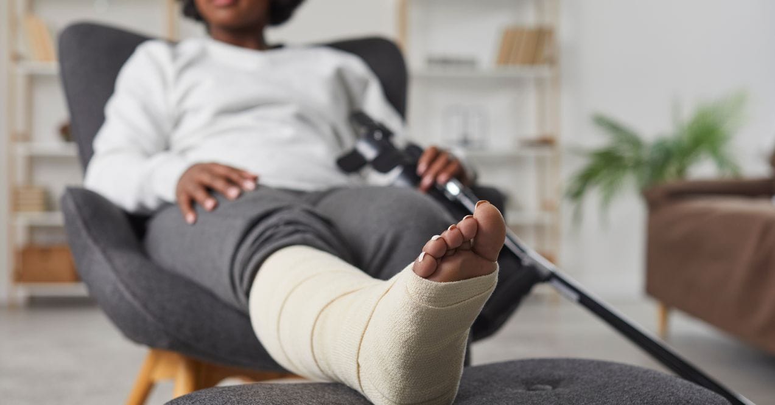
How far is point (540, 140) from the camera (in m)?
3.59
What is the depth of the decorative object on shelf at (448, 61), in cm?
362.9
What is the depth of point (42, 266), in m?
3.34
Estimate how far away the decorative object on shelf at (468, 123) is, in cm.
378.1
